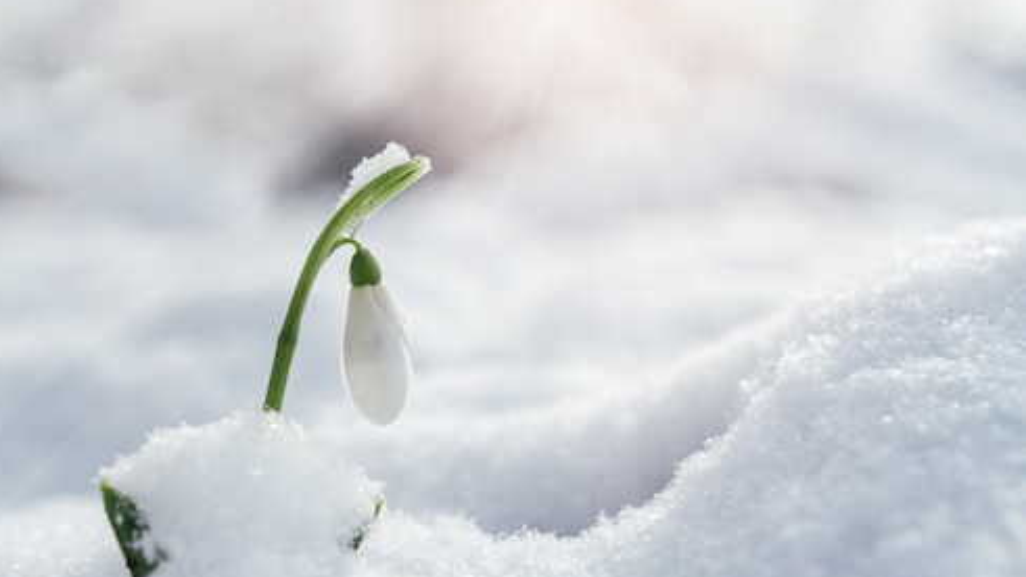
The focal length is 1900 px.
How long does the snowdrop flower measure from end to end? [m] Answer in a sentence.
It's 0.025 m long.
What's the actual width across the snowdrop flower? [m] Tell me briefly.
roughly 0.009 m
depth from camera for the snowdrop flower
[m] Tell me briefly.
Roughly 0.263 m from the viewpoint.
